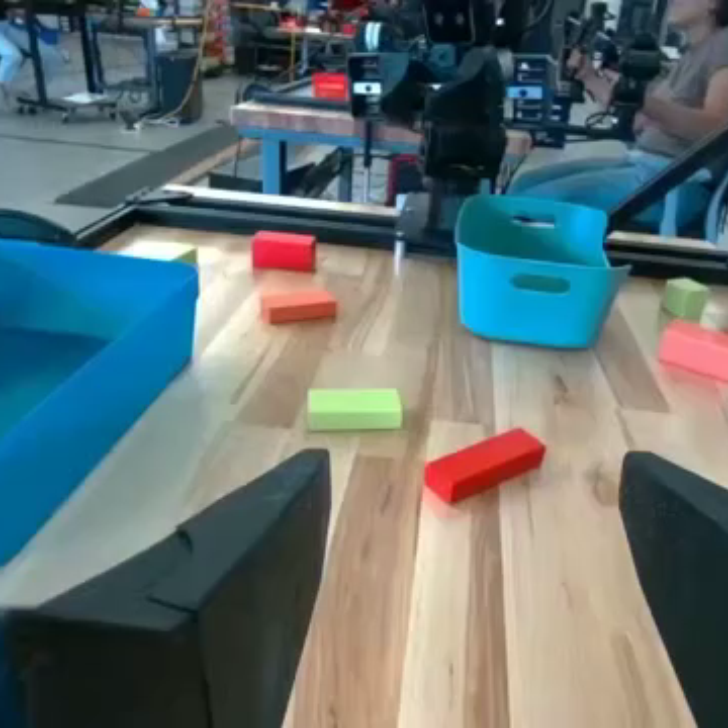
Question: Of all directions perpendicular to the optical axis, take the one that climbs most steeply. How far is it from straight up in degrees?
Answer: 28°.

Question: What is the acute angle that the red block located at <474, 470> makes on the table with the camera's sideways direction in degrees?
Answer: 31°.

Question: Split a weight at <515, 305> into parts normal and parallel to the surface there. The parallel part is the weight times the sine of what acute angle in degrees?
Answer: 82°.

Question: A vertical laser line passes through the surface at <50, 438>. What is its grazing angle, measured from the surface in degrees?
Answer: 8°.

